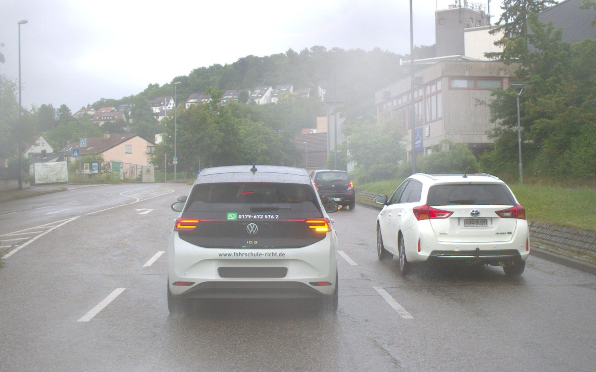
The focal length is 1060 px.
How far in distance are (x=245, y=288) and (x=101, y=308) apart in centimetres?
215

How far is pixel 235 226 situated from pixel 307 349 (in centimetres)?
133

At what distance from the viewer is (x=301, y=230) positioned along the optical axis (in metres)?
10.2

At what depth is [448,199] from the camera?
14.1m

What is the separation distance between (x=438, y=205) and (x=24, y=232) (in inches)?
545

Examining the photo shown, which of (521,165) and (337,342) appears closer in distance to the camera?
(337,342)

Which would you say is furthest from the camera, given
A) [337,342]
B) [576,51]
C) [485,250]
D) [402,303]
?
[576,51]

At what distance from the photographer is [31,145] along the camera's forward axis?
64180 millimetres

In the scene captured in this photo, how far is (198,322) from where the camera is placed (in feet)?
34.0

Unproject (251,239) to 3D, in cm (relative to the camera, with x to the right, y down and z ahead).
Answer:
(-42, 54, 1012)

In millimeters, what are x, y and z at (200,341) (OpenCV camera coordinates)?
(-868, 1441, 9698)

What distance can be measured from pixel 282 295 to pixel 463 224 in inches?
177

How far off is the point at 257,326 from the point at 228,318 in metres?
0.42

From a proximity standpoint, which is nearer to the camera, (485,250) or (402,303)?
(402,303)

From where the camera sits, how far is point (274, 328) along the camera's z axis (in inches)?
396

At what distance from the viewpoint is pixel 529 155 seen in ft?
170

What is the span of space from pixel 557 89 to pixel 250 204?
135 ft

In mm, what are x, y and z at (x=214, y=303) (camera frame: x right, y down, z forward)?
(-774, 1148, 10134)

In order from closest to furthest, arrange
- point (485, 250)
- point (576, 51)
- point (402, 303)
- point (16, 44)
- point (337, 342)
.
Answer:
1. point (337, 342)
2. point (402, 303)
3. point (485, 250)
4. point (576, 51)
5. point (16, 44)

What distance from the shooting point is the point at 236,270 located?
1009cm

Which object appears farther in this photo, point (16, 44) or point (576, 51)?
point (16, 44)

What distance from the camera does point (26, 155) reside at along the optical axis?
70.0m

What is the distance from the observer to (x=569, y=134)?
46879 millimetres
